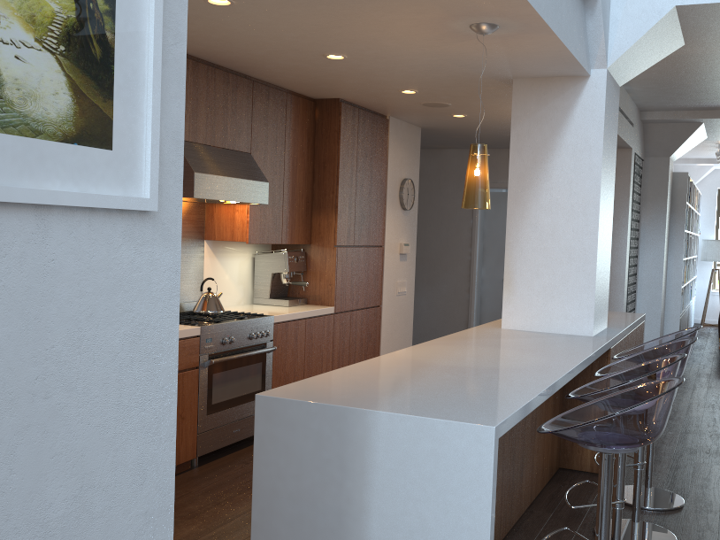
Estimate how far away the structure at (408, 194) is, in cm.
740.0
